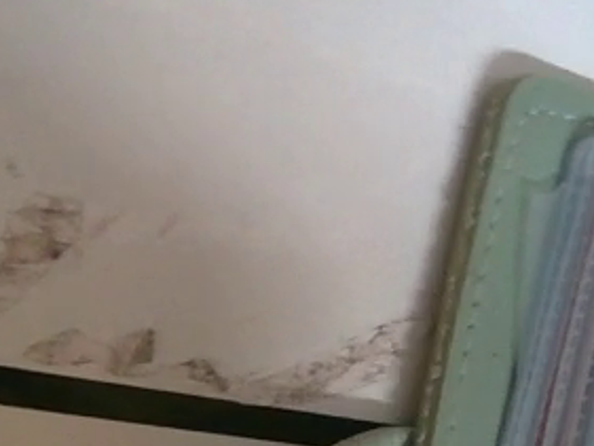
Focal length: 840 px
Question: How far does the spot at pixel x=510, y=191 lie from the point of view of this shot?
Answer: 9.8 cm.

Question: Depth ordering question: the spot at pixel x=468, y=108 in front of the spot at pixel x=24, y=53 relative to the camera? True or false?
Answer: False.

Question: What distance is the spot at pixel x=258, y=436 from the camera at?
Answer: 9.2 cm.

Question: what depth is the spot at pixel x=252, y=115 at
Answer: 8.8 cm.

